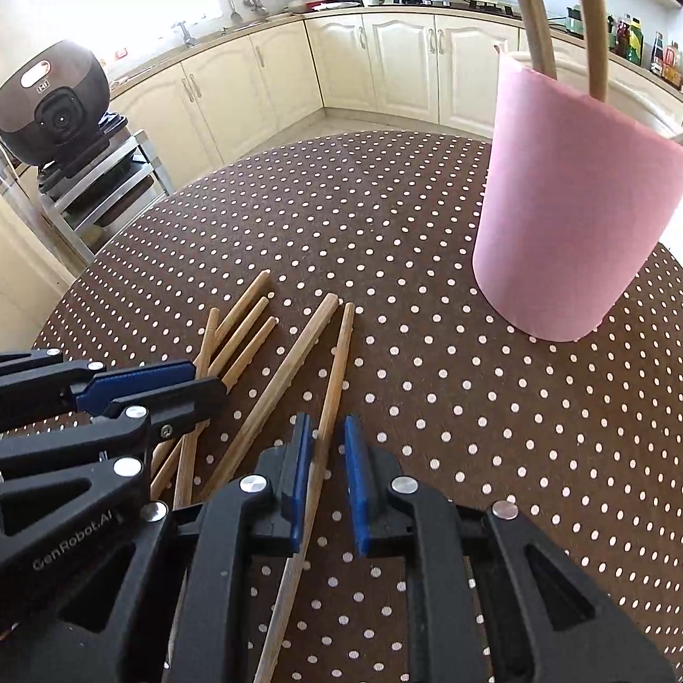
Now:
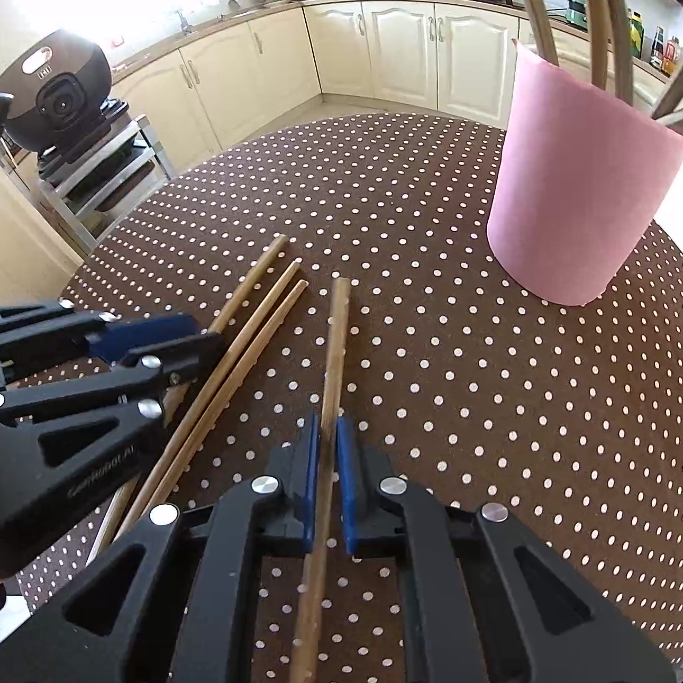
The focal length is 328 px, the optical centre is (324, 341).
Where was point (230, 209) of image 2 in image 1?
[209, 237]
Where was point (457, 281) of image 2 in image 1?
[436, 318]
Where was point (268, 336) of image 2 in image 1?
[236, 376]
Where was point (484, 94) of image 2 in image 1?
[487, 107]
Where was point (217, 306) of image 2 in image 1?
[189, 341]
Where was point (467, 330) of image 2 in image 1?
[443, 374]
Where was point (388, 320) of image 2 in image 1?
[358, 362]
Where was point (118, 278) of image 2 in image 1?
[100, 305]
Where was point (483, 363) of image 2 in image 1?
[458, 410]
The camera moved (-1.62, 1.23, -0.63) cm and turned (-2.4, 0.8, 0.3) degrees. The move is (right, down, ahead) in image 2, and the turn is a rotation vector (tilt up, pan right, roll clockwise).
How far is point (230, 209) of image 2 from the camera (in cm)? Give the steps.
Same point in image 1: (209, 237)
Lens distortion: too large to triangulate
Depth by eye ≈ 20.5 cm
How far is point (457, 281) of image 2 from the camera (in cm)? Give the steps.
Same point in image 1: (436, 318)
Lens distortion: too large to triangulate
Depth by eye ≈ 14.9 cm
